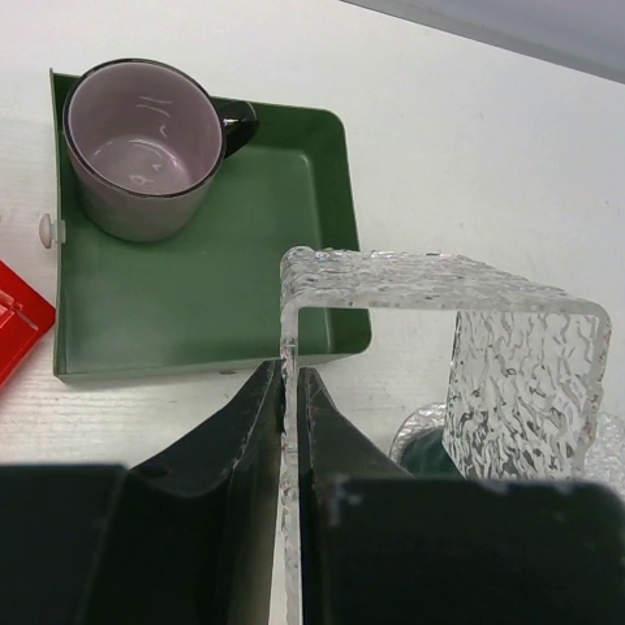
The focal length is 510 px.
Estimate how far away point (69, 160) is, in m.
0.314
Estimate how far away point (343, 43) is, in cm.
47.2
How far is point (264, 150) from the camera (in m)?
0.413
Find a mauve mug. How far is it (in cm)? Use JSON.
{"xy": [149, 139], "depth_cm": 36.1}
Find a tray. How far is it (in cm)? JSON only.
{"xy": [186, 302], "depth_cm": 36.4}
